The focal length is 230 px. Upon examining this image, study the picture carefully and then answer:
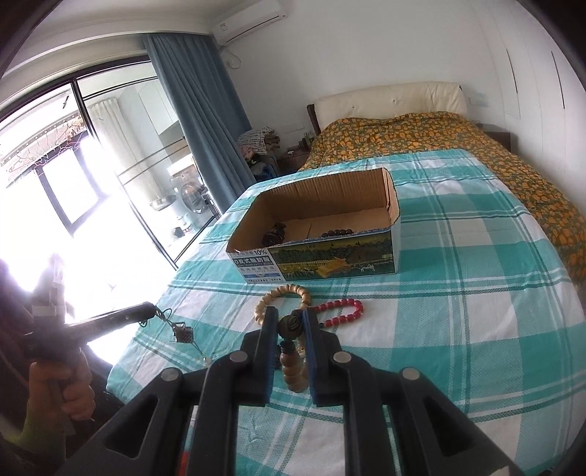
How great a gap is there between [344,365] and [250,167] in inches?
94.36

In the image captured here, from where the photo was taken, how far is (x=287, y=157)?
244.2 cm

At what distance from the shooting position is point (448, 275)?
267 millimetres

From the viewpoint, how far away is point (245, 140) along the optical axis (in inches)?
91.80

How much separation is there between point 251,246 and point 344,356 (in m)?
0.401

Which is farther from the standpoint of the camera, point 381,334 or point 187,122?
point 187,122

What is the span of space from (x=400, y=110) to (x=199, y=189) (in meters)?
2.292

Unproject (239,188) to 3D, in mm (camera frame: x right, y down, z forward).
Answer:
(-452, -596, 1987)

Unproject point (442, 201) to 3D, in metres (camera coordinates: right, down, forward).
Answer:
(0.331, -0.112, 0.393)

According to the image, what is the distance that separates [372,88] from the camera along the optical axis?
5.592 feet

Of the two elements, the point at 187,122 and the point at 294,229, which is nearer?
the point at 294,229

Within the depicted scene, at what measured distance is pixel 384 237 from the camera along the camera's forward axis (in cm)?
27.6

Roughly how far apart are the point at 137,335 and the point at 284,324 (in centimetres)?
48.6

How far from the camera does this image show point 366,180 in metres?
0.421

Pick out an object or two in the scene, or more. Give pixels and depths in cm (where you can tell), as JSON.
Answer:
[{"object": "brown bead bracelet", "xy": [293, 366]}, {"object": "orange patterned quilt", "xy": [458, 136], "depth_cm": 131.4}]

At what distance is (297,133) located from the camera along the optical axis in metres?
2.420

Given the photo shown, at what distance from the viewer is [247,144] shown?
226.6cm

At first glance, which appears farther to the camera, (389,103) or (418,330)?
(389,103)
